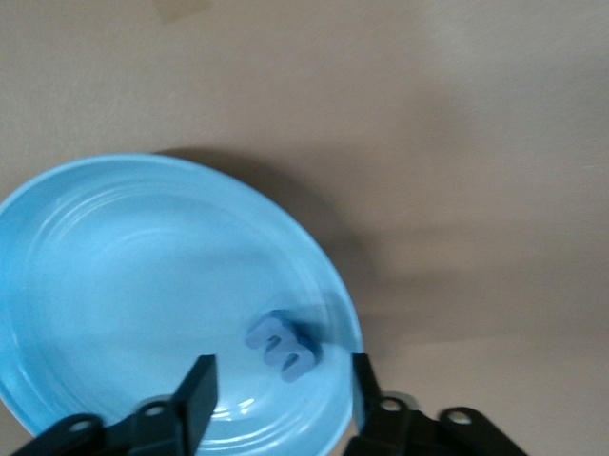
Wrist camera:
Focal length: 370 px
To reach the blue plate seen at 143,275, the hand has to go left.
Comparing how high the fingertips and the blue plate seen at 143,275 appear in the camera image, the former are lower.
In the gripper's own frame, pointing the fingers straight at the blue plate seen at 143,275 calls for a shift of 7.5 cm left and 3.7 cm up.
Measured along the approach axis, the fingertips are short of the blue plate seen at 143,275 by 2.9 cm.
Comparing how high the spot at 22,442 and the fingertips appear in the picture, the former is lower.
